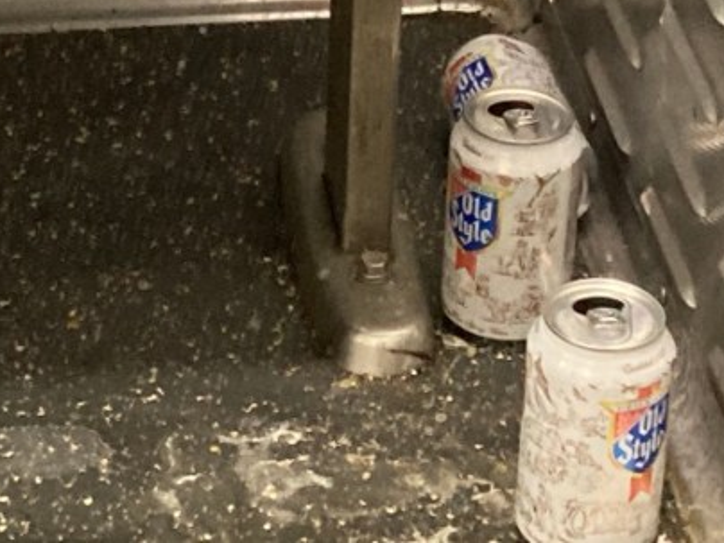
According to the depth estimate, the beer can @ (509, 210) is 1.49 metres from the camera.
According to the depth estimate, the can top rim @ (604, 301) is 1.39 metres from the camera.
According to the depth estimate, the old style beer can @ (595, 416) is 1.36 metres from the camera.
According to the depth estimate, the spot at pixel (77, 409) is 1.49 metres from the camera.
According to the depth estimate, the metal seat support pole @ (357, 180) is 1.51 metres from the camera.
